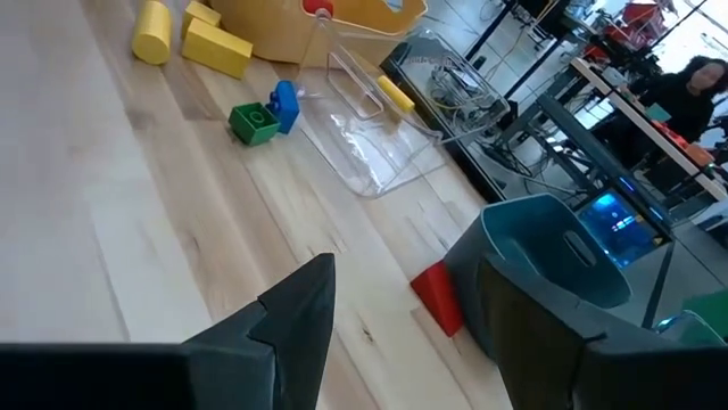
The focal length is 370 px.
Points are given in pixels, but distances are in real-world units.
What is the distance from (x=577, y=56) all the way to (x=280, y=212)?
3188mm

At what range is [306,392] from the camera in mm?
83

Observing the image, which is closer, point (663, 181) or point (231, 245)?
point (231, 245)

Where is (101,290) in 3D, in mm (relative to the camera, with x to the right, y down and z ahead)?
(-157, 50, 214)

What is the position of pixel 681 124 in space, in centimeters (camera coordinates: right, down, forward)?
(213.3, -54.8, 251.3)

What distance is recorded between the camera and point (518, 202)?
0.408 meters

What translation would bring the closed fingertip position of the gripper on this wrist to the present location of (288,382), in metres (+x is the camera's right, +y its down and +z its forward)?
(-0.027, 0.016, -0.037)

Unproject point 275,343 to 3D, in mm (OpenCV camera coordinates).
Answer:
(-17, 24, 65)

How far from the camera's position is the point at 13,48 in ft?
0.913

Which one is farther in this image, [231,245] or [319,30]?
[319,30]

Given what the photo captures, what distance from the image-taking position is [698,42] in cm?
292.8

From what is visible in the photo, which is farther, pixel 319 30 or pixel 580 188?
pixel 580 188

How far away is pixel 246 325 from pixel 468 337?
1.051 feet

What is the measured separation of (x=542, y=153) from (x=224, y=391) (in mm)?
3552

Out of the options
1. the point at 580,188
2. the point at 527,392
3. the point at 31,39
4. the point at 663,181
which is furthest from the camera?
the point at 580,188

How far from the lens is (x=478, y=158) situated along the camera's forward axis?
55.5cm

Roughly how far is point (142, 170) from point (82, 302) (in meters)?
0.106

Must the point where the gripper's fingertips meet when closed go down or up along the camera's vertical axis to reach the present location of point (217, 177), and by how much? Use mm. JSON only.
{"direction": "up", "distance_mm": 41}

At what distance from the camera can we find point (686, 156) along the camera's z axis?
7.341 ft

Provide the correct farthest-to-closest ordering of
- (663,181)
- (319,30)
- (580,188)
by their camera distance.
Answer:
(580,188) > (663,181) > (319,30)

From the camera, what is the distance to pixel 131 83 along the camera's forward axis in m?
0.317

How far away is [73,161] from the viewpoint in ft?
0.822

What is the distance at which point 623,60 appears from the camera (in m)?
2.732

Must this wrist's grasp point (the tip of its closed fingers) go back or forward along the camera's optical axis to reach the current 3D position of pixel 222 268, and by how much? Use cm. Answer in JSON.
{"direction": "forward", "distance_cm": 15.2}

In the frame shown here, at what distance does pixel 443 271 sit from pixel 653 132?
2633 millimetres

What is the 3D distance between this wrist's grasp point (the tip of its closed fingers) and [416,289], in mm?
246

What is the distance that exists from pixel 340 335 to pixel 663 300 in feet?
9.466
